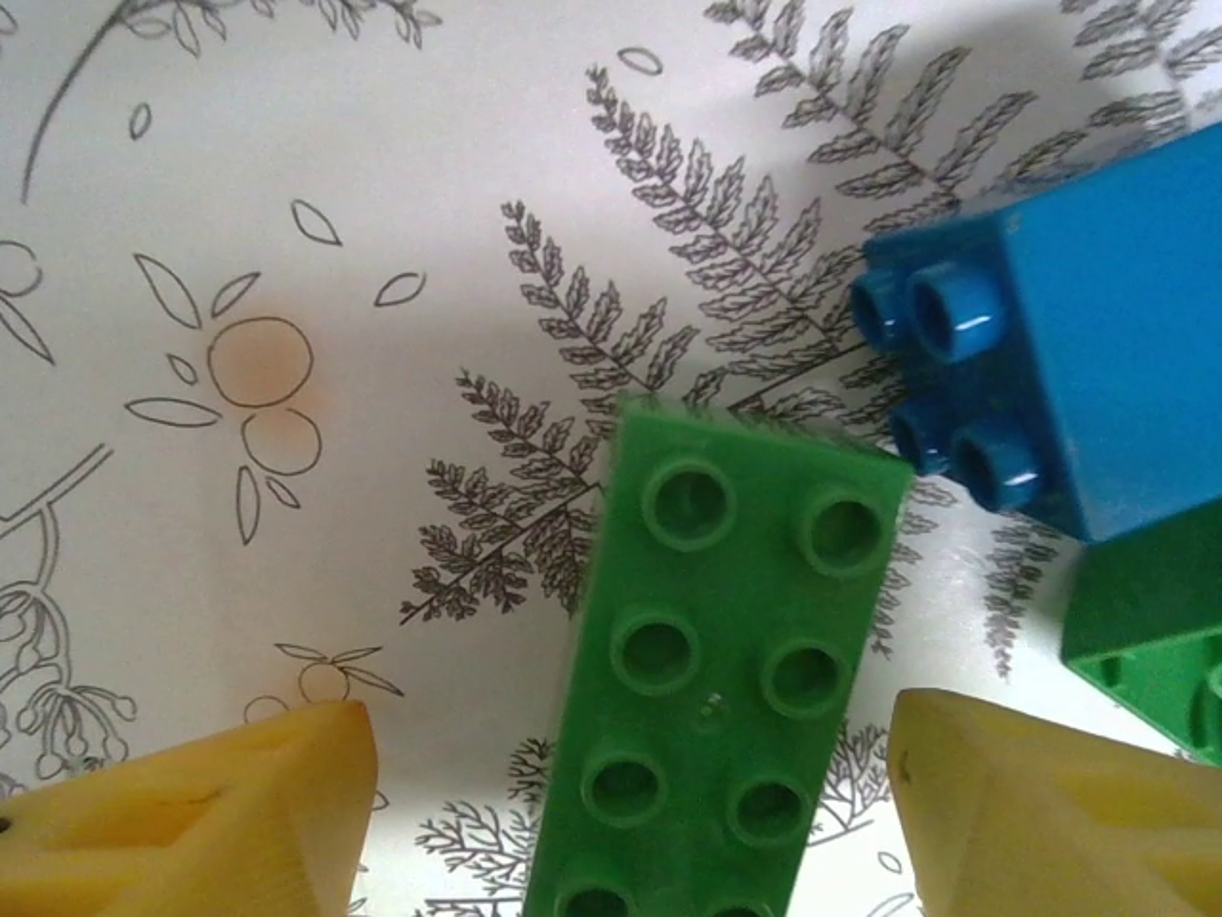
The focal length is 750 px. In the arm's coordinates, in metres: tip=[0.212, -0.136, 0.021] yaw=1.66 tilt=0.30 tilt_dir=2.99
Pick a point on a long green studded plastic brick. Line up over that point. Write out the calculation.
Long green studded plastic brick: pixel (716, 669)
Going straight down, the gripper lands at: (631, 731)
Error right in the image: about 0.008 m
Error up in the image: about 0.013 m
Image right, in the arm's axes = (cos(yaw), sin(yaw)) = (cos(1.66), sin(1.66)) = (-0.089, 0.996)
Image up, in the arm's axes = (-sin(yaw), cos(yaw)) = (-0.996, -0.089)
Move = error right * image right + error up * image up = 0.008 * (-0.089, 0.996) + 0.013 * (-0.996, -0.089) = (-0.014, 0.007) m
New position = tip + move = (0.212, -0.136) + (-0.014, 0.007) = (0.198, -0.129) m
Length of the move = sqrt((-0.014)^2 + 0.007^2) = 0.016 m
Lined up to begin with (within 0.02 m)? 0.016 < 0.02, so yes
